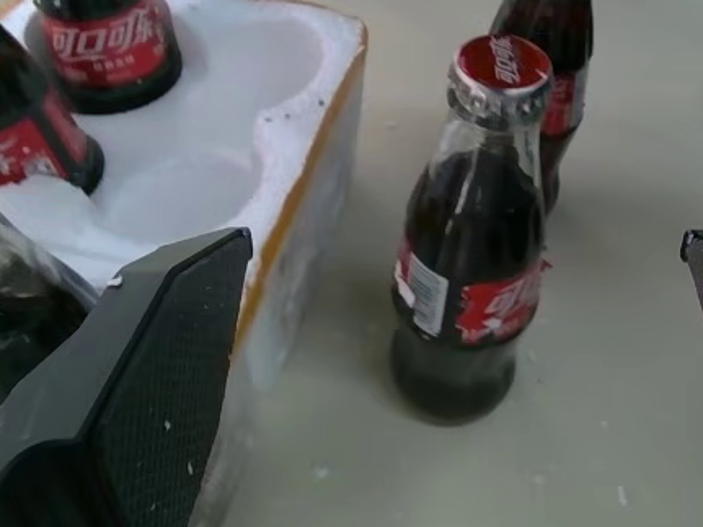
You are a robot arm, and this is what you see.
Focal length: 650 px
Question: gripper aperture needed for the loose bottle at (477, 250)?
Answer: 4.8 centimeters

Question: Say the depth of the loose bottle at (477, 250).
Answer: 20.9 centimeters

